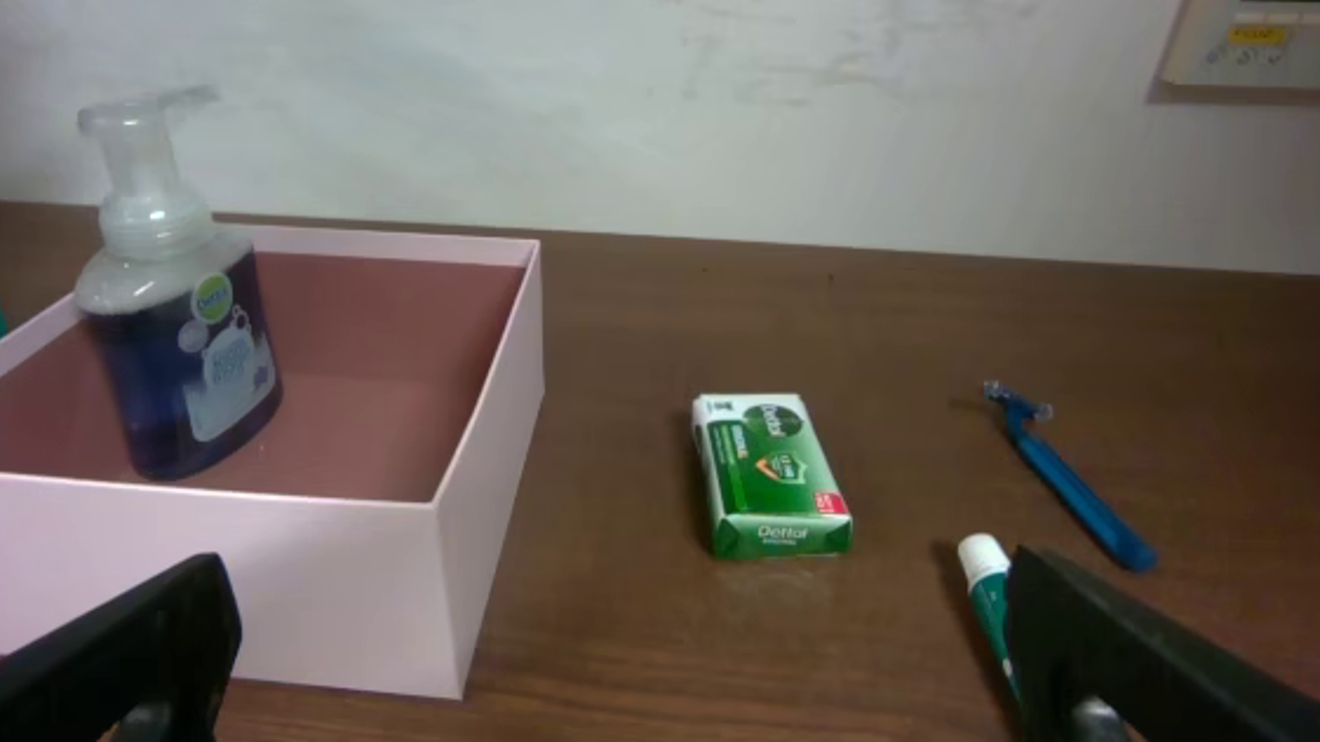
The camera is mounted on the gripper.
Question: In the camera's image, would moving the green soap pack straight to the left head it toward the blue soap bottle at pixel (167,285)?
Answer: yes

Question: After rotating this photo by 360 degrees, is the blue soap bottle at pixel (167,285) to the right or left of the green soap pack?
Answer: left

Question: Treating the image as a 2D array with row 0 at the bottom, is the green soap pack in a higher-numbered row than the blue soap bottle at pixel (167,285)?
Answer: no

